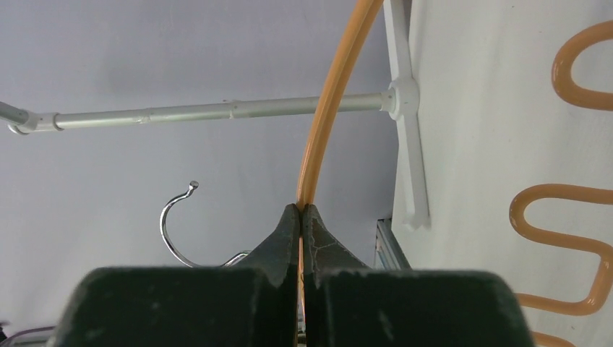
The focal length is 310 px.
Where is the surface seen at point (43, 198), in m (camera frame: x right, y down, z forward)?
(-0.512, 0.047, 0.607)

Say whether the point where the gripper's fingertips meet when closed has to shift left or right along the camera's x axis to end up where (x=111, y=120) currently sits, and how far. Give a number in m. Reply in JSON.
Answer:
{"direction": "left", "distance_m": 0.263}

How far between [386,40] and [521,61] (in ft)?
1.033

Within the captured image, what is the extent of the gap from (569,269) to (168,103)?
1.849ft

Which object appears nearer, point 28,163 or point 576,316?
point 576,316

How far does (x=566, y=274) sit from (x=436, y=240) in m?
0.194

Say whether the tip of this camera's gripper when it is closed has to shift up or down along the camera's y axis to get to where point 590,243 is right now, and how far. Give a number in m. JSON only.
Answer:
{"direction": "down", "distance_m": 0.026}

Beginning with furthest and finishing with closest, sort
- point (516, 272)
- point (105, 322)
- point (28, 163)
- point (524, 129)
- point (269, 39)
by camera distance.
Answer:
point (28, 163)
point (269, 39)
point (516, 272)
point (524, 129)
point (105, 322)

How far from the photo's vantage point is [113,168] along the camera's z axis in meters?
0.589

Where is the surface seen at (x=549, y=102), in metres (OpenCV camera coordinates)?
(0.167, -0.049, 0.211)

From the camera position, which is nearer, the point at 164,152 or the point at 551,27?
the point at 551,27

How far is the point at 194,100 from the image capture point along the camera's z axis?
1.780 feet

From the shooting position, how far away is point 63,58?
49.7 cm

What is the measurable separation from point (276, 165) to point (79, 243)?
0.461 meters

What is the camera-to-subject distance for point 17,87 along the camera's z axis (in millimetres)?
512

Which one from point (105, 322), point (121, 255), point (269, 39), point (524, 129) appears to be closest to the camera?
point (105, 322)

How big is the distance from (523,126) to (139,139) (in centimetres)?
57.3

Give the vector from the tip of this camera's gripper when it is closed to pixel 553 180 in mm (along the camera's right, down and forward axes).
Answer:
(172, -13, 63)

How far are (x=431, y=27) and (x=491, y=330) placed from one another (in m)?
0.414

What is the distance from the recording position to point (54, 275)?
0.702 m

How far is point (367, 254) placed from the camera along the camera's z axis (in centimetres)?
73.6

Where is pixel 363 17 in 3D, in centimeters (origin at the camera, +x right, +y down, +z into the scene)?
(2.1, -5.6, 11.1)

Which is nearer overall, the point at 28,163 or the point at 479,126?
the point at 479,126

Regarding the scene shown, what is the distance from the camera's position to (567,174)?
20.1 cm

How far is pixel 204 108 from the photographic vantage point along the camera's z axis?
43.1cm

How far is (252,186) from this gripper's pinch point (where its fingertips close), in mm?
491

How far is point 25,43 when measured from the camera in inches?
19.02
